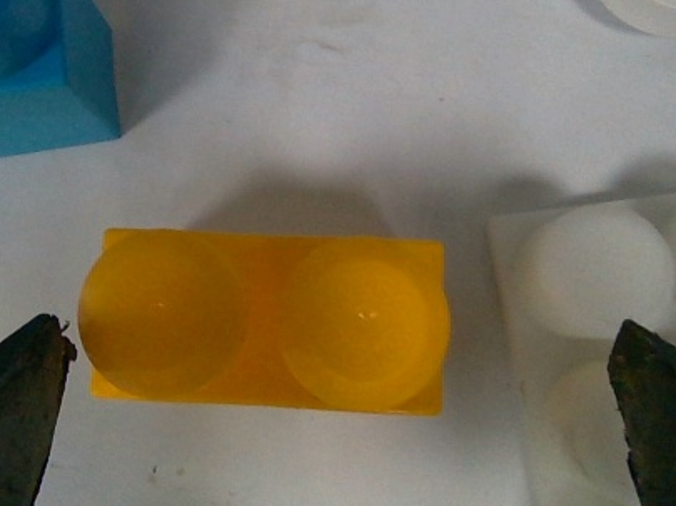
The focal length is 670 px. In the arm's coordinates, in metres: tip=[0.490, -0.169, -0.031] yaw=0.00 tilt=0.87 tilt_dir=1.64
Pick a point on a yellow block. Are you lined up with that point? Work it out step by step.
Yellow block: pixel (192, 316)
Where the gripper would land if lowered vertically: (335, 338)
Gap right in the picture ≈ -0.022 m
Gap up in the picture ≈ 0.003 m
Picture right, in the arm's axes = (cos(yaw), sin(yaw)) = (cos(0.00), sin(0.00)) = (1.000, 0.000)
Picture up, in the arm's axes = (-sin(yaw), cos(yaw)) = (0.000, 1.000)
Move = gap right · picture right + gap up · picture up = -0.022 · (1.000, 0.000) + 0.003 · (0.000, 1.000) = (-0.022, 0.003) m
Target = tip + move = (0.490, -0.169) + (-0.022, 0.003) = (0.468, -0.166) m
Distance to move = √((-0.022)² + 0.003²) = 0.022 m
Lined up (within 0.02 m)? 0.022 ≥ 0.02, so no
